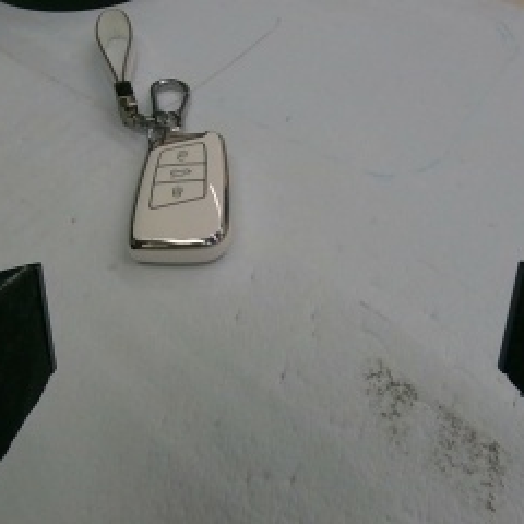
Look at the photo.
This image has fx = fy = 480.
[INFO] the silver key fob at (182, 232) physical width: 37 millimetres.
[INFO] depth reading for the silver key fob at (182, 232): 181 millimetres.
